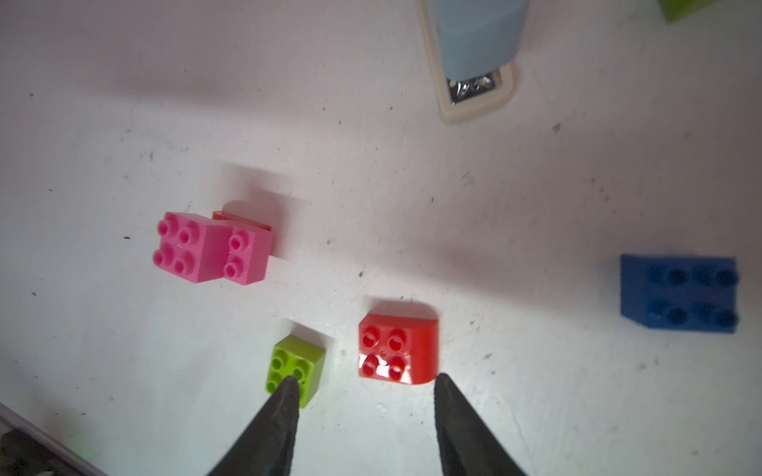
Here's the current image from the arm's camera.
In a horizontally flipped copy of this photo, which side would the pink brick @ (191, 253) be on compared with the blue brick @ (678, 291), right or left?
right

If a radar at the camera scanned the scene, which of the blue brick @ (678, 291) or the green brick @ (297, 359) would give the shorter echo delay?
the blue brick

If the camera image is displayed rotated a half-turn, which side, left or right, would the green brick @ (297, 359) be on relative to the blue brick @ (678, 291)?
right

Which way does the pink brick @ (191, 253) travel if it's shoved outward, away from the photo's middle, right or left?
left

